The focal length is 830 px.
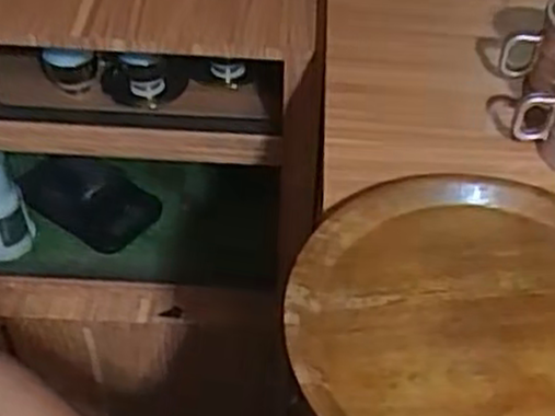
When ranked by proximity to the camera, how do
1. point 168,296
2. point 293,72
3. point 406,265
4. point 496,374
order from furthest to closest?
1. point 168,296
2. point 293,72
3. point 406,265
4. point 496,374

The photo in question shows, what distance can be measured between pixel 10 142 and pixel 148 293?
0.293 meters

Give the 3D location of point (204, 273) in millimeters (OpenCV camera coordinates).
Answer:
(-105, 94, 1200)

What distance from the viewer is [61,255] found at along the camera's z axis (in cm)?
125.0

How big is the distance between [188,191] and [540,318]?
77.8 cm

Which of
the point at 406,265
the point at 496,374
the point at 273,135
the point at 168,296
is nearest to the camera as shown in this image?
the point at 496,374

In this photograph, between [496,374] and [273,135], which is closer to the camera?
[496,374]

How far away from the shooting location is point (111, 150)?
39.64 inches

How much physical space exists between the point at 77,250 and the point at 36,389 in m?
0.814

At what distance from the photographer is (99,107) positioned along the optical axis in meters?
1.071

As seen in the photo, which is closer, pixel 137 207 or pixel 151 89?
pixel 151 89

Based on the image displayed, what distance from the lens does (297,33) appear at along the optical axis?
2.937ft

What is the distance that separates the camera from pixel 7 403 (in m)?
0.437

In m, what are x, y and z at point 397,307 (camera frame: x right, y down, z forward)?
(0.088, 0.072, 0.601)

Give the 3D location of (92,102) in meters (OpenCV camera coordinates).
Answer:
(-0.233, -0.133, 1.075)

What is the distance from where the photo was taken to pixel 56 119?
103.0 centimetres

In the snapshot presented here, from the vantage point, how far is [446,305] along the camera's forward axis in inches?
23.79

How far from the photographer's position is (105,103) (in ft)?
3.527

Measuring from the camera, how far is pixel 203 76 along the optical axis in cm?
107.0

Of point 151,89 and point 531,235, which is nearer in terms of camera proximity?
point 531,235

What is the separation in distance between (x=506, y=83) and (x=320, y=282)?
311mm

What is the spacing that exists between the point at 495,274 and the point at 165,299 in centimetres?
65.1

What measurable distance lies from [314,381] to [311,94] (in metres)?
0.418
